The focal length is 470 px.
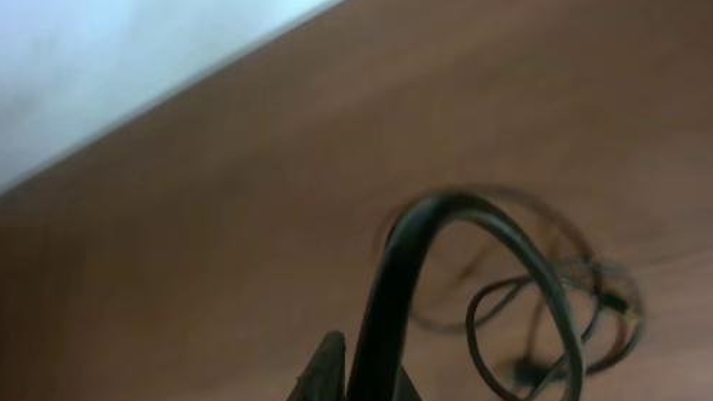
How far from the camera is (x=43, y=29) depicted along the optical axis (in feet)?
1.741

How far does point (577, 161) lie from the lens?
0.439m

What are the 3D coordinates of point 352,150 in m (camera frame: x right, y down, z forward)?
(-0.004, -0.059, 0.550)

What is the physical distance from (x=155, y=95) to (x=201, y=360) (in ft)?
1.273

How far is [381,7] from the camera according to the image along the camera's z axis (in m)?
0.566

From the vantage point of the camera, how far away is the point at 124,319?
2.187 ft

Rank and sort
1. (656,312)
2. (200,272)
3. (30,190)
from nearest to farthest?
(656,312) → (200,272) → (30,190)

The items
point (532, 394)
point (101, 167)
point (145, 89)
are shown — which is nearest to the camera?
point (532, 394)

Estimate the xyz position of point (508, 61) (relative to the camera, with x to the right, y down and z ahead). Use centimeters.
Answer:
(16.0, -14.7, 48.4)

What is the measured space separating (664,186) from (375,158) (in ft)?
0.924

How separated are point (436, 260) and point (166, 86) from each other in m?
0.473

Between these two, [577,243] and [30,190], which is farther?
[30,190]

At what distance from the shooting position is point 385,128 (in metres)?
0.535

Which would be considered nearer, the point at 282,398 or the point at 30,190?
the point at 282,398

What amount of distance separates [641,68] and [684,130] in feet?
0.228

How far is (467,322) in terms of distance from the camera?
45.8 centimetres

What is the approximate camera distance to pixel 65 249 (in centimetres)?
75.5

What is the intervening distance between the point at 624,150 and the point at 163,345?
1.945ft

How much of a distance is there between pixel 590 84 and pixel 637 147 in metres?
0.076

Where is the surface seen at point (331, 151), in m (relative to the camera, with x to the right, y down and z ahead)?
(-0.030, -0.059, 0.562)

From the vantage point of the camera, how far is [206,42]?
61.2 centimetres

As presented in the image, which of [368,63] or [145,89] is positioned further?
[145,89]

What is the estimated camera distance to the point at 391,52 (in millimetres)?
549
